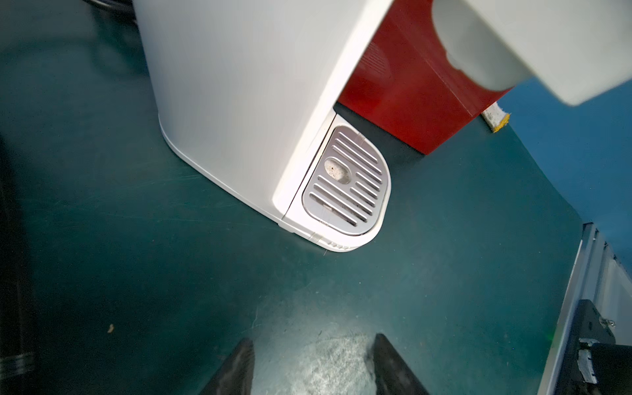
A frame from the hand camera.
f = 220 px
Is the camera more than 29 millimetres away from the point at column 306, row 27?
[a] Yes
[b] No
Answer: a
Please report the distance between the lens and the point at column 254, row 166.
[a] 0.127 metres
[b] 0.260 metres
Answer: a
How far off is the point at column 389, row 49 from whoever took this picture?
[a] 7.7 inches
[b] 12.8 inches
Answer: a
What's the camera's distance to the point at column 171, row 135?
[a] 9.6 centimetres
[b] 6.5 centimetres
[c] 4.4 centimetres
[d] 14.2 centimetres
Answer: d
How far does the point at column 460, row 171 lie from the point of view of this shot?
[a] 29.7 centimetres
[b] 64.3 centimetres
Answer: a
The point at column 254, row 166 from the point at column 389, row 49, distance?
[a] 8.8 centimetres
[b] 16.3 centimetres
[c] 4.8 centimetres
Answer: b
